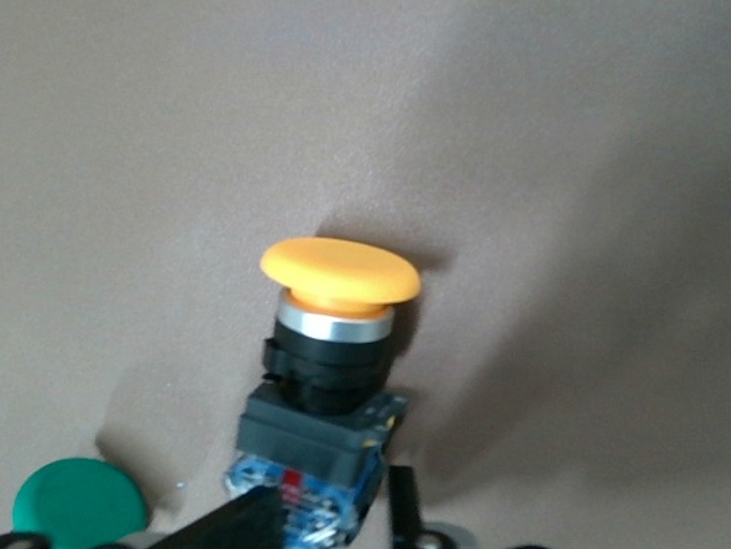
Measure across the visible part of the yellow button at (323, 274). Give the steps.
Real size ~ 3.4 cm
Edge pixels: (260, 264), (419, 291)
Size in pixels = sqrt((419 - 260)**2 + (291 - 264)**2) = 161 px
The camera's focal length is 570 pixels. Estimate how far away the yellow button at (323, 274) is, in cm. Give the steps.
Depth = focal length * real size / size in pixels = 570 * 3.4 / 161 = 12.0 cm
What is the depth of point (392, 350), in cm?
15.7
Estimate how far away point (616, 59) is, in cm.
13.1
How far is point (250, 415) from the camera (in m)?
0.127
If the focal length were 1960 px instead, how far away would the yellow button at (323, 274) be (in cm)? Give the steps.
Depth = focal length * real size / size in pixels = 1960 * 3.4 / 161 = 41.4 cm
